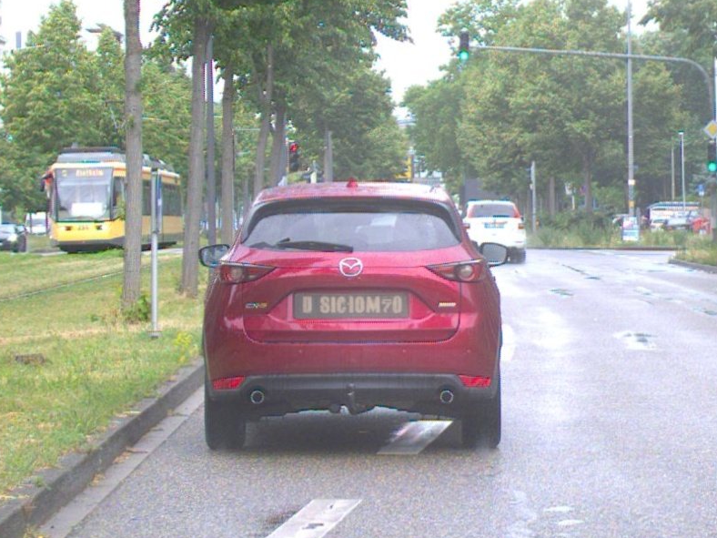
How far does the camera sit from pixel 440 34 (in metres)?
75.2

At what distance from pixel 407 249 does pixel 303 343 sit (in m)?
0.82

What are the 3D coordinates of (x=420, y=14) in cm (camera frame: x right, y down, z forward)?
(150, -608, 7498)

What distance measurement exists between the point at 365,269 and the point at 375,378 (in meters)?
0.63

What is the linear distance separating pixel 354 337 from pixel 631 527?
150 inches

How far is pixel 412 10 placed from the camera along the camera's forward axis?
7505 centimetres

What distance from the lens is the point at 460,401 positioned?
18.3 m

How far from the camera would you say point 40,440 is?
17.9m

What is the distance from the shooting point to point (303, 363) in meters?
18.1

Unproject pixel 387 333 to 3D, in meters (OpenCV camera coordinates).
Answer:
(0.17, 0.37, 18.10)

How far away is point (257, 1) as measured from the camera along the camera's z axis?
4589 cm

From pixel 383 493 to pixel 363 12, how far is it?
4771 cm

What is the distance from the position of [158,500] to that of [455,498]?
152cm

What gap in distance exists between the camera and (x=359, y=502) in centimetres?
1581

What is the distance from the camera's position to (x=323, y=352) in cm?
1808

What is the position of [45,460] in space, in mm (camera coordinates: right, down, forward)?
(-1628, 990, 16305)

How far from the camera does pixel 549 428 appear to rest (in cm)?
2102
